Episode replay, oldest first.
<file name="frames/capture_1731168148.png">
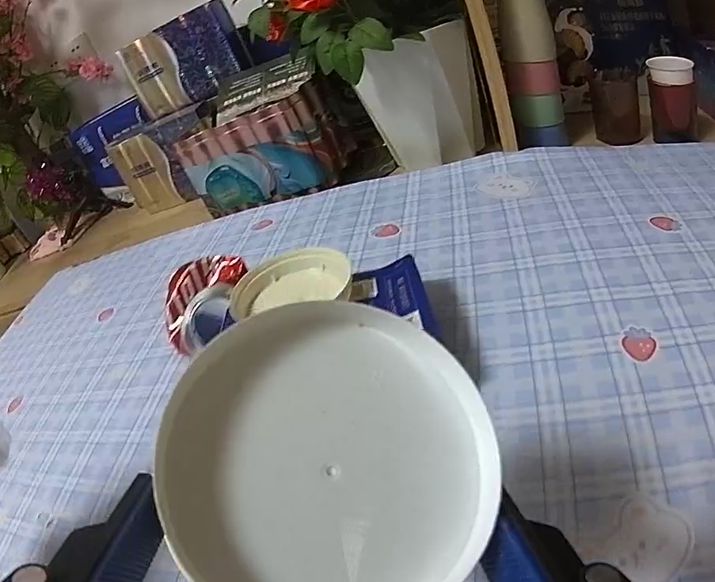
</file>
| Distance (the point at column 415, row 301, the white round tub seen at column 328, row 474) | 22.3cm |
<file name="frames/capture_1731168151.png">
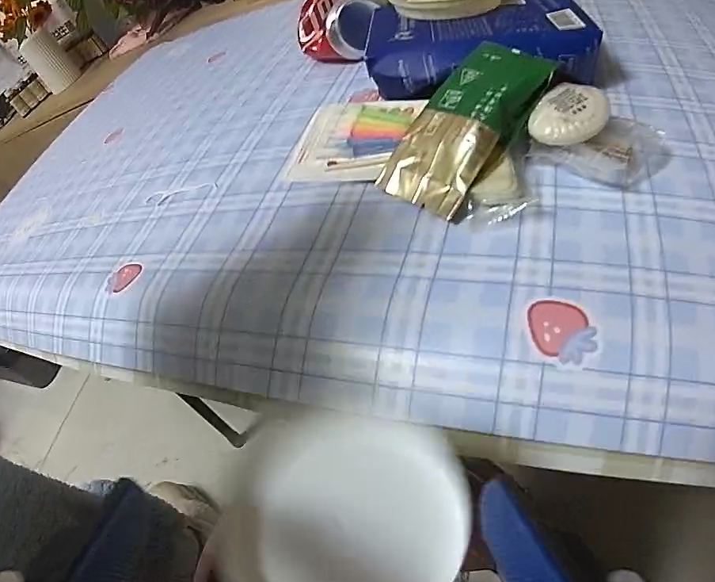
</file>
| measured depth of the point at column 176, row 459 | 78.4cm |
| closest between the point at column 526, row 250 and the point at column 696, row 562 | the point at column 526, row 250 |
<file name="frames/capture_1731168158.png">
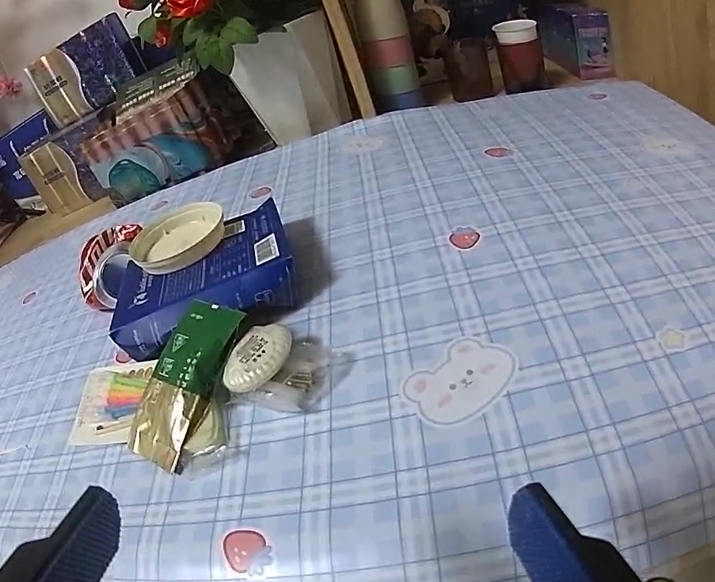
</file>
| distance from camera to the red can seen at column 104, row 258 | 41.9cm |
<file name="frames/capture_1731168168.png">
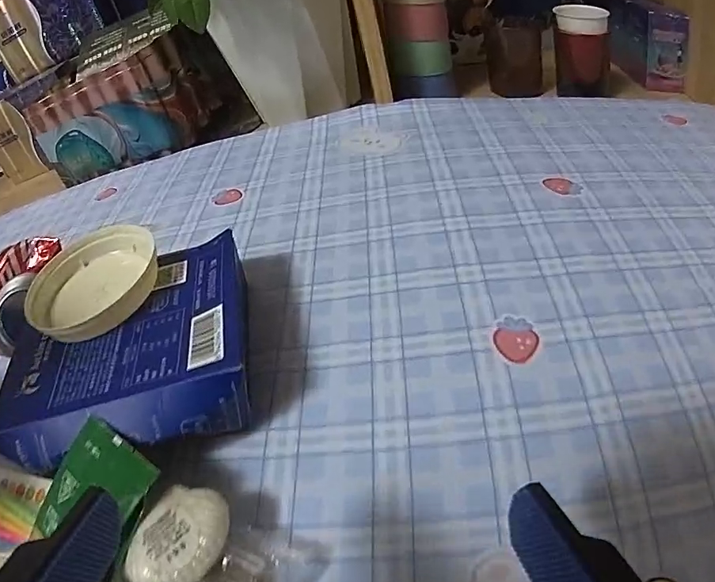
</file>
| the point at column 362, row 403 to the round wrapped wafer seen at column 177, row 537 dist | 10.7cm |
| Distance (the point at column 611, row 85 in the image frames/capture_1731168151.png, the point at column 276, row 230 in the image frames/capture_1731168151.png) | 24.0cm |
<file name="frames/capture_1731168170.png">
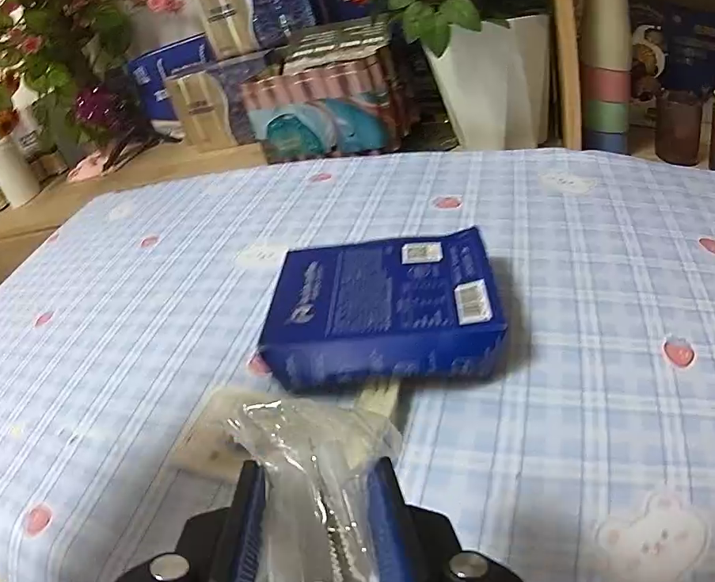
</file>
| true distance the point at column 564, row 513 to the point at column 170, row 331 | 34.1cm |
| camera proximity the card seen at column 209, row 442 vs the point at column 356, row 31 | the card seen at column 209, row 442 |
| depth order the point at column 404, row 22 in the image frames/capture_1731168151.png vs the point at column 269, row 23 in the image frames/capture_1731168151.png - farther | the point at column 269, row 23 in the image frames/capture_1731168151.png |
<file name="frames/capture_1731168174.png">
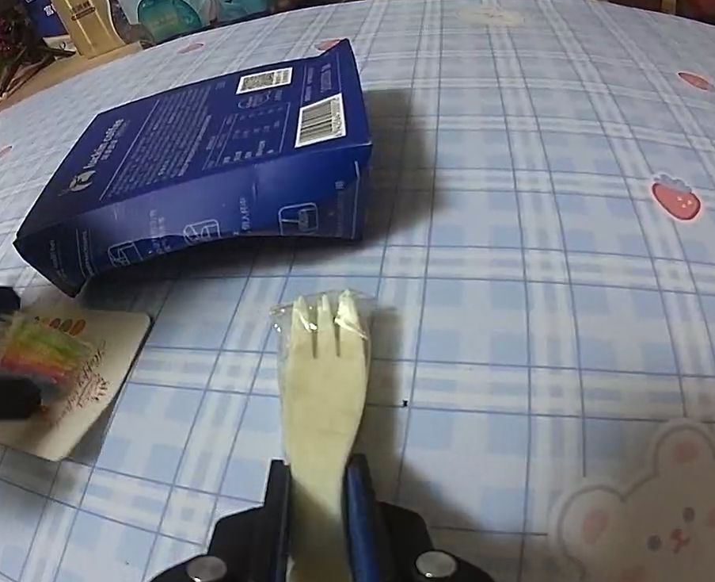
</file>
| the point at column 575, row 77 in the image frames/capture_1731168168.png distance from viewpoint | 48.8cm |
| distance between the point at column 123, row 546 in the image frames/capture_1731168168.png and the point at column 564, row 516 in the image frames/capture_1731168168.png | 17.1cm |
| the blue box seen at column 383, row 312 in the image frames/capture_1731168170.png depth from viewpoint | 30.7cm |
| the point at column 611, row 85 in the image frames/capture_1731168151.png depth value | 27.3cm |
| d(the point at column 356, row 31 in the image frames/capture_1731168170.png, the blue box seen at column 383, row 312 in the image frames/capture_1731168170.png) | 58.1cm |
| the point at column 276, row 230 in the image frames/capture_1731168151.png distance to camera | 27.1cm |
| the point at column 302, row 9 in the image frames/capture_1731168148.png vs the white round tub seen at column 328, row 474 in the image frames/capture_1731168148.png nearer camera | the white round tub seen at column 328, row 474 in the image frames/capture_1731168148.png |
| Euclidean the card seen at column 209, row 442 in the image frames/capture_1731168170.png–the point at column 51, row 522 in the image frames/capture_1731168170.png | 13.2cm |
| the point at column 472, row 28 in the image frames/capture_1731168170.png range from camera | 44.0cm |
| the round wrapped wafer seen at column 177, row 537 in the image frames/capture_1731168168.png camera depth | 16.0cm |
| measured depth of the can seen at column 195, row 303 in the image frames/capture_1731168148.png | 37.2cm |
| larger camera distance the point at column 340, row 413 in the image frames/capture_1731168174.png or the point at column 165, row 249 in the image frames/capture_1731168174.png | the point at column 165, row 249 in the image frames/capture_1731168174.png |
